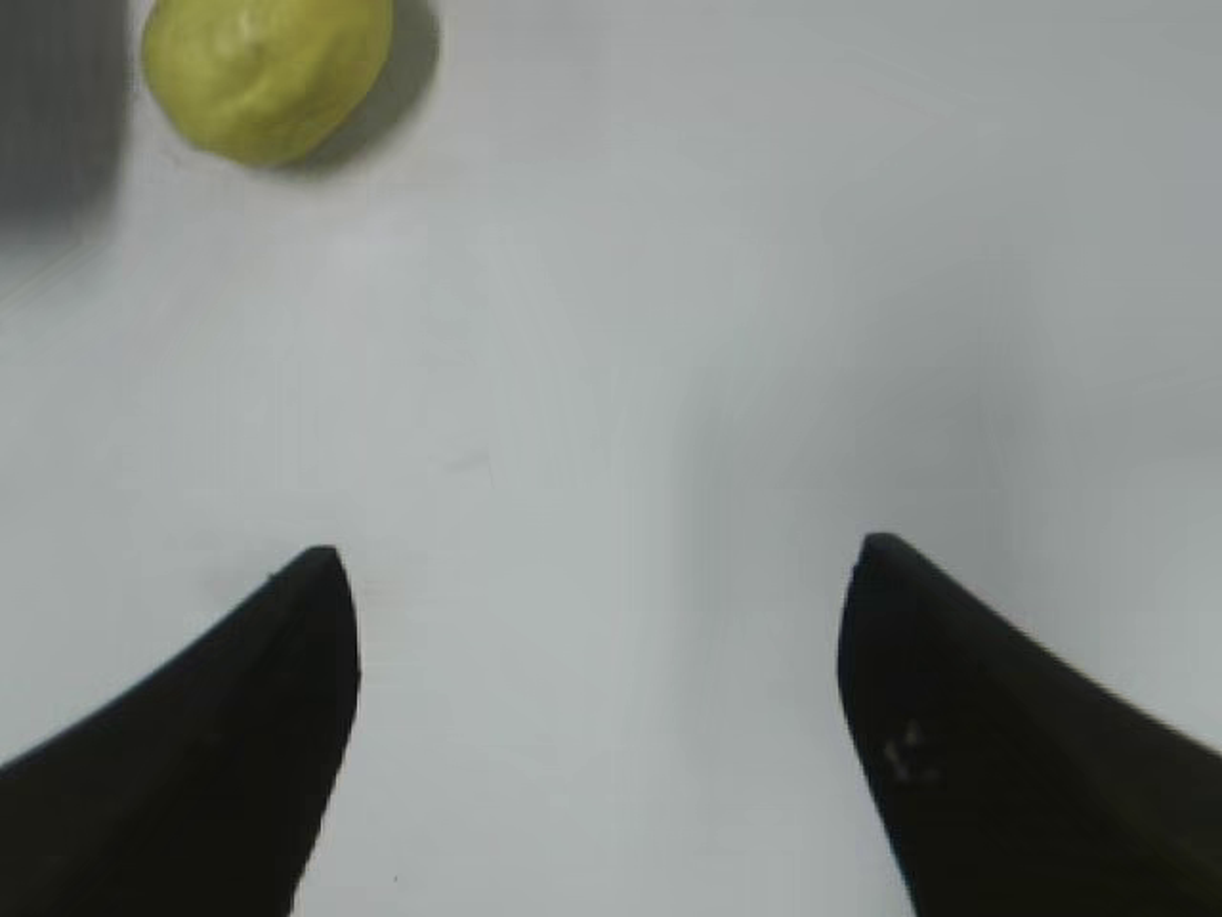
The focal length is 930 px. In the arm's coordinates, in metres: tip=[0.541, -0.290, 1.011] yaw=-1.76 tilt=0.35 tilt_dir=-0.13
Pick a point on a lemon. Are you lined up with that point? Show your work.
Lemon: at (266, 75)
Where the gripper would land: (607, 448)
Offset right in the image ≈ -0.096 m
Offset up in the image ≈ 0.114 m
Image right, in the arm's axes = (cos(yaw), sin(yaw)) = (cos(-1.76), sin(-1.76)) = (-0.188, -0.982)
Image up, in the arm's axes = (-sin(yaw), cos(yaw)) = (0.982, -0.188)
Move = offset right × image right + offset up × image up = -0.096 × (-0.188, -0.982) + 0.114 × (0.982, -0.188) = (0.130, 0.073) m
New position = tip + move = (0.541, -0.290) + (0.130, 0.073) = (0.671, -0.217) m
Distance to move = √(0.130² + 0.073²) = 0.149 m
Lined up (within 0.02 m)? 0.149 ≥ 0.02, so no
